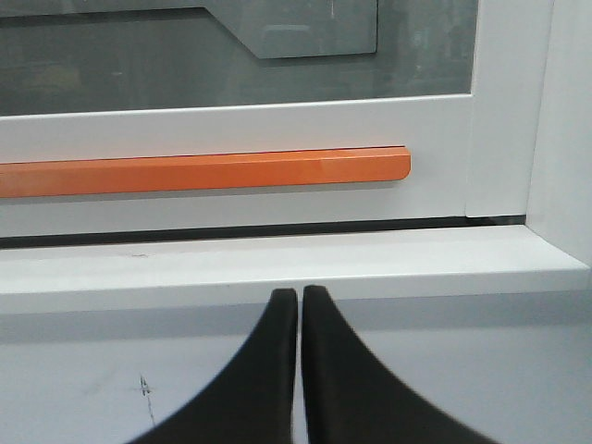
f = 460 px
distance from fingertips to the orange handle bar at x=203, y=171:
0.278 meters
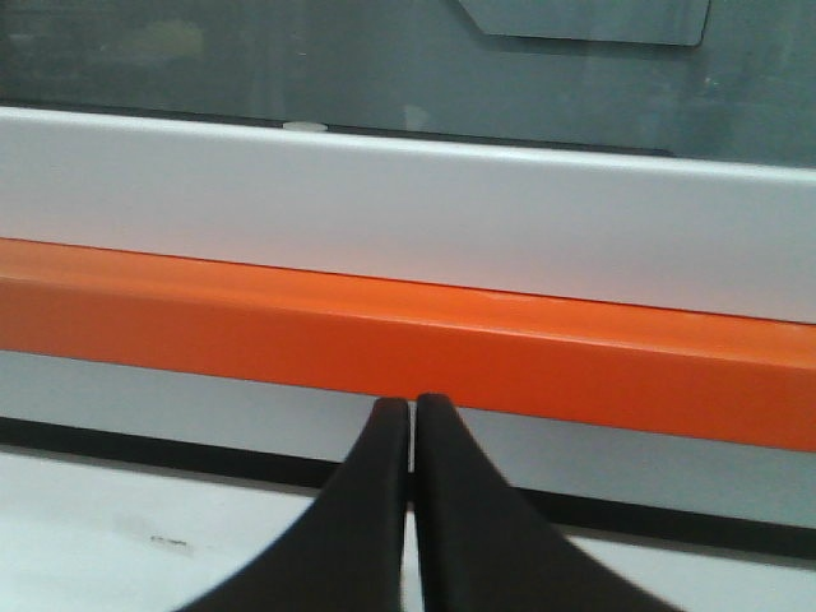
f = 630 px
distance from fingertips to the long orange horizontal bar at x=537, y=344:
0.052 meters
